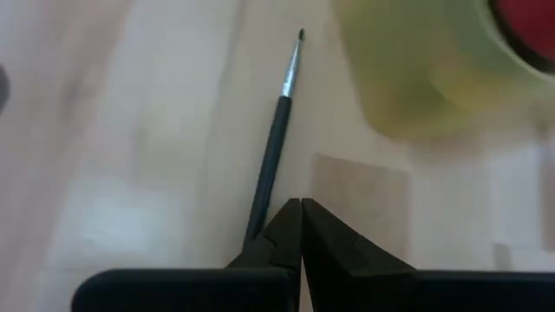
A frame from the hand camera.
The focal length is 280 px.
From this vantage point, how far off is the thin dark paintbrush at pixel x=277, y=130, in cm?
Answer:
11.5 centimeters
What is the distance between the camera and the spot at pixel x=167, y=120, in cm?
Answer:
11.0 centimeters
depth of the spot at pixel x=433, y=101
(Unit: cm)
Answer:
10.1 centimeters
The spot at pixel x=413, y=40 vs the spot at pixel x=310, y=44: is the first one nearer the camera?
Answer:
yes
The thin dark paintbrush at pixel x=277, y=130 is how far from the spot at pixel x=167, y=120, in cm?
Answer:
4.3 centimeters
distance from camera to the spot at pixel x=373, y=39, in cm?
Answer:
12.1 centimeters
